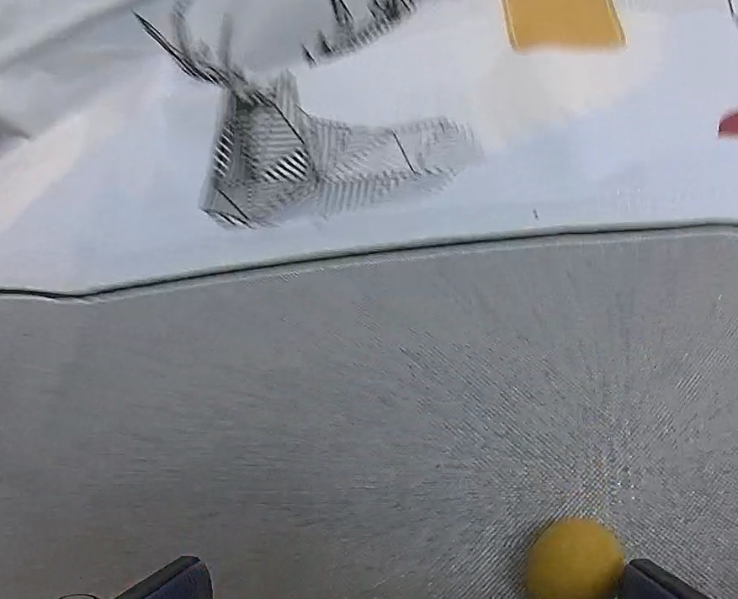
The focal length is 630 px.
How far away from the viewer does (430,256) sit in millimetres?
232

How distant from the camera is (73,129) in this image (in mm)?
349

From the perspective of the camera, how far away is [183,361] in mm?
226

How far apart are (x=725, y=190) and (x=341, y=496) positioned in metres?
0.19

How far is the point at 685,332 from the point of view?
18.8cm

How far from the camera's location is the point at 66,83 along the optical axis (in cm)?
35.0

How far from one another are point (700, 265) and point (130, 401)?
0.700ft

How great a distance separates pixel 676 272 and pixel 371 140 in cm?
14.5

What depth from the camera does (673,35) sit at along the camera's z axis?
0.28 metres

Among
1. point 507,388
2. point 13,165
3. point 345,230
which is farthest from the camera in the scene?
point 13,165

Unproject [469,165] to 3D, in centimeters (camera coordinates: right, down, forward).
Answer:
(4.1, -5.7, 25.8)

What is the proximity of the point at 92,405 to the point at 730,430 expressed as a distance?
0.22 meters

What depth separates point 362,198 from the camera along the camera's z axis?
0.26m

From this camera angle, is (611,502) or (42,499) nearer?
(611,502)

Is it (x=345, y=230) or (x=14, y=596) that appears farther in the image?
(x=345, y=230)

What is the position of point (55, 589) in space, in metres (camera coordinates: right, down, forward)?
(-0.109, 0.092, 0.176)

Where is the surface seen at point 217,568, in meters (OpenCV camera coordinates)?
(-0.047, 0.079, 0.172)

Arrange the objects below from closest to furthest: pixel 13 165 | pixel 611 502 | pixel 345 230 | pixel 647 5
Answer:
pixel 611 502, pixel 345 230, pixel 647 5, pixel 13 165

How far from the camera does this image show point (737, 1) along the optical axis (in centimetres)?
27.8

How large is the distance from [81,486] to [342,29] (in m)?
0.25

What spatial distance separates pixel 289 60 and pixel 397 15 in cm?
6.2

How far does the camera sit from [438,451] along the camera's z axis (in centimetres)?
18.2

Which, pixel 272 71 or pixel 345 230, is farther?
pixel 272 71
